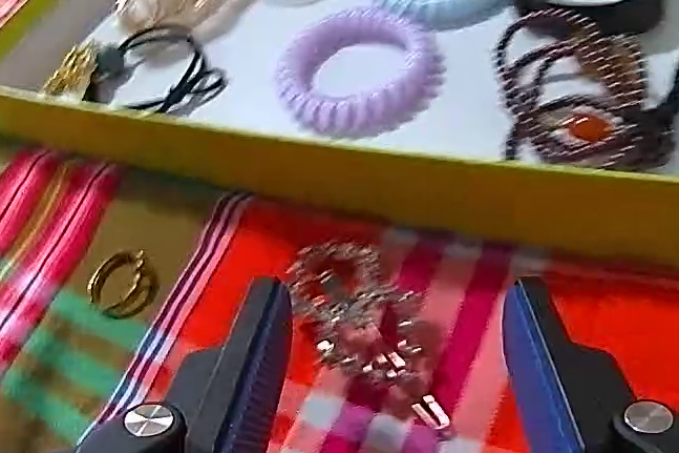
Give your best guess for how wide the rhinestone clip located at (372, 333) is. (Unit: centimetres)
2.6 centimetres

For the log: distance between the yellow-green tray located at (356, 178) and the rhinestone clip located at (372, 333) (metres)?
0.038 metres

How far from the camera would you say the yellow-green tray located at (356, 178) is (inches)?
6.2 inches

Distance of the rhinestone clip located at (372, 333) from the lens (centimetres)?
14.2 centimetres

